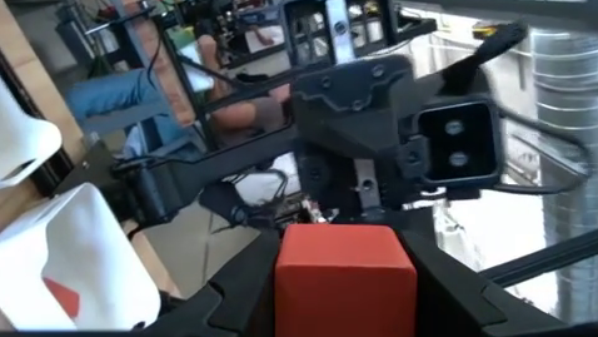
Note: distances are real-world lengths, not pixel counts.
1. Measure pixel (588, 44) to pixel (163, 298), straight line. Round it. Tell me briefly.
approx 264 cm
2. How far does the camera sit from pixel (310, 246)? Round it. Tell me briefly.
I'd estimate 9 cm.
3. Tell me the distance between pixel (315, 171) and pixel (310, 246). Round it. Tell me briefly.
About 15 cm.
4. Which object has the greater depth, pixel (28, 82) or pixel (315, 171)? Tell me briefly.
Pixel (28, 82) is the farther one.
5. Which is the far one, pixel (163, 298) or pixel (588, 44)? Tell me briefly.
Farther: pixel (588, 44)
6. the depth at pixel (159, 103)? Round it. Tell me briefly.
It's about 157 cm away.
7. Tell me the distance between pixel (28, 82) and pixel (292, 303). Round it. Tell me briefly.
It's about 65 cm.
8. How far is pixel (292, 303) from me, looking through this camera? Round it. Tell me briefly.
Close to 8 cm.
